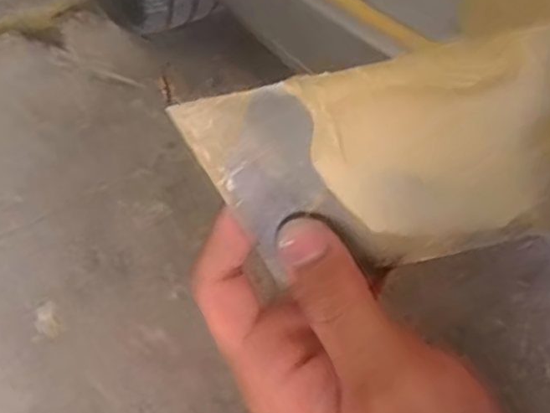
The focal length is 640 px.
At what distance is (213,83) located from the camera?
1.028m

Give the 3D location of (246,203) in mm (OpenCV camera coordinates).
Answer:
(-10, -1, 222)

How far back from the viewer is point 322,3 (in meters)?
0.456

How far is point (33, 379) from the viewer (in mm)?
767

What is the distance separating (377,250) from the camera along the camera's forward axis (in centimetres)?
23.4

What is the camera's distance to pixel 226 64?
1.028 m

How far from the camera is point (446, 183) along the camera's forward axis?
0.749ft

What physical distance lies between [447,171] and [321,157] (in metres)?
0.045

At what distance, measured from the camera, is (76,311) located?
2.676 ft

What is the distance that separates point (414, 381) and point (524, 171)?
84mm

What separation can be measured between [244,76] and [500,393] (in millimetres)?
587

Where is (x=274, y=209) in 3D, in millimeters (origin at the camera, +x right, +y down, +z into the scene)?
(-1, 1, 225)

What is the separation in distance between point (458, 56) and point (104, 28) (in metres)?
0.990

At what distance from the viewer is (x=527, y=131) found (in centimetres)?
22.2

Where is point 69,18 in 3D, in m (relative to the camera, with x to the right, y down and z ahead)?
(-0.362, -0.329, 1.121)

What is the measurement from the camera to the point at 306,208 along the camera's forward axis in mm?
225

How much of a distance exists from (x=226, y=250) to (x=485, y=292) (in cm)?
65.3

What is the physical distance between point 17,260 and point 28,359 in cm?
14.1
